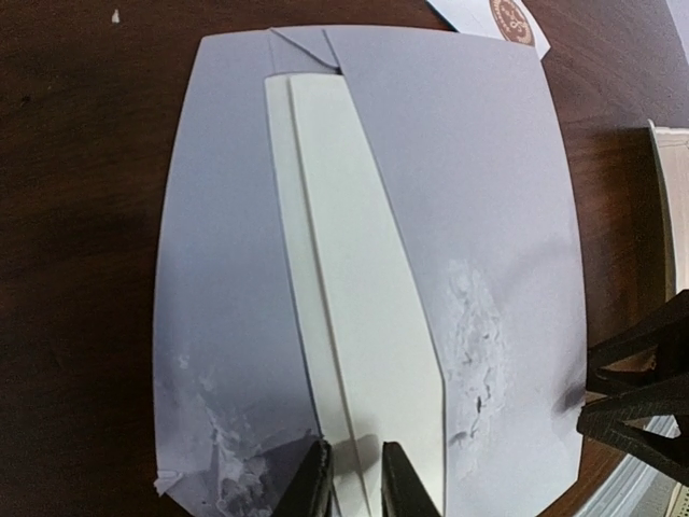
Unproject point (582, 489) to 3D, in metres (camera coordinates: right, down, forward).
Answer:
(0.158, 0.151, 0.184)

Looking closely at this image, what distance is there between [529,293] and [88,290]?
157 millimetres

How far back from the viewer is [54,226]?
64mm

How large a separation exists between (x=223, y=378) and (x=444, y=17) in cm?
14.0

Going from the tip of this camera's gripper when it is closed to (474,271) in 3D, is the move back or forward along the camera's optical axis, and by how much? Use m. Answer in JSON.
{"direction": "forward", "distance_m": 0.028}

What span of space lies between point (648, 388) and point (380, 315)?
4.55 inches

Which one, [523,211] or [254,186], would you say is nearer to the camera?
[254,186]

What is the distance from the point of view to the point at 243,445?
0.280ft

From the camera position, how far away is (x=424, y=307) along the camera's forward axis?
10.9 cm

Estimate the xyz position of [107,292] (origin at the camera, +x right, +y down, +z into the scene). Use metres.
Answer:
(-0.057, 0.005, 0.071)

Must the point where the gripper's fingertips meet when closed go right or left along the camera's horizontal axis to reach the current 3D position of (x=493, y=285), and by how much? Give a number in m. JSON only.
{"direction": "right", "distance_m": 0.051}

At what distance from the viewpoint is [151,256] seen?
7.6 cm

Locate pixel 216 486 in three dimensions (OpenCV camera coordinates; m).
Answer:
(-0.037, 0.059, 0.082)

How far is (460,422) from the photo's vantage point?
0.402 ft

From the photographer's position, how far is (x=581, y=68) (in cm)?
15.7

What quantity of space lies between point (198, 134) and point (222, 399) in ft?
0.214

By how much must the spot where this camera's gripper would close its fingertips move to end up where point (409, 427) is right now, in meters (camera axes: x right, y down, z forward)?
(0.017, -0.002, 0.016)

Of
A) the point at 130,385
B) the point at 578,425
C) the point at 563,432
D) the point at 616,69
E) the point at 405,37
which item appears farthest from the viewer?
the point at 616,69

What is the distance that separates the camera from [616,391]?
0.143m

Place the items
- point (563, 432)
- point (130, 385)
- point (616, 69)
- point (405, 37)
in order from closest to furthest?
1. point (130, 385)
2. point (405, 37)
3. point (563, 432)
4. point (616, 69)

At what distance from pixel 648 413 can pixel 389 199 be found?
13.2cm

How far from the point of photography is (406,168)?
4.05 inches

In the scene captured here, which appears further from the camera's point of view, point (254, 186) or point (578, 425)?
point (578, 425)

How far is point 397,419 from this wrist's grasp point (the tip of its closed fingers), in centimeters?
2.0

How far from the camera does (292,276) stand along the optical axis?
89 mm

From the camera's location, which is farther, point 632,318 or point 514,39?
point 632,318

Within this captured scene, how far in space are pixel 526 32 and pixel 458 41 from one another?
0.054 meters
